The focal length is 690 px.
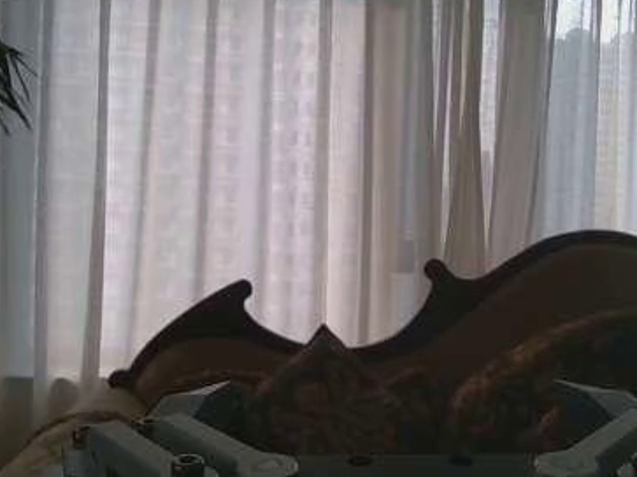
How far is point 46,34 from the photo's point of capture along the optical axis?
251.1cm

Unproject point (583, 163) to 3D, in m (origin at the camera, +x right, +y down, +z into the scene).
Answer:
(1.055, -0.298, 2.695)

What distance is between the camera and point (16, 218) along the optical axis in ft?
8.250

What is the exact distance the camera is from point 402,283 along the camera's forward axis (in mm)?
2624

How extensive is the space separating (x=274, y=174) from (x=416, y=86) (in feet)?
2.082

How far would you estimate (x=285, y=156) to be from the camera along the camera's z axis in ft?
8.469

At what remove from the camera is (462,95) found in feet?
8.605

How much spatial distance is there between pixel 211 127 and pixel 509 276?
3.975 ft

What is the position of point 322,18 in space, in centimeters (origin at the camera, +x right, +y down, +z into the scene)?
(1.5, -82.3, 258.4)

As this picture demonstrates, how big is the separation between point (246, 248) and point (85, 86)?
0.815 m

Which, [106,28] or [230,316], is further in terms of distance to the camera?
[106,28]

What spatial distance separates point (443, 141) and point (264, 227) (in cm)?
75.8

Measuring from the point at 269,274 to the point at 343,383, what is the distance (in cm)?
98.5

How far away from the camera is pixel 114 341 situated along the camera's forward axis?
2.538 m

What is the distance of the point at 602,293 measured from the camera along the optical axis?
1957 mm

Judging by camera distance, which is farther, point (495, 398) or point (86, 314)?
point (86, 314)

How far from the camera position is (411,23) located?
261.9 cm

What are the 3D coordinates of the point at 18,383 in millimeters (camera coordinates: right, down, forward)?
(-1063, 514, 2518)

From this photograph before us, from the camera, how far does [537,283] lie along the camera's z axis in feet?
6.538

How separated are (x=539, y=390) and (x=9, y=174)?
6.332 ft
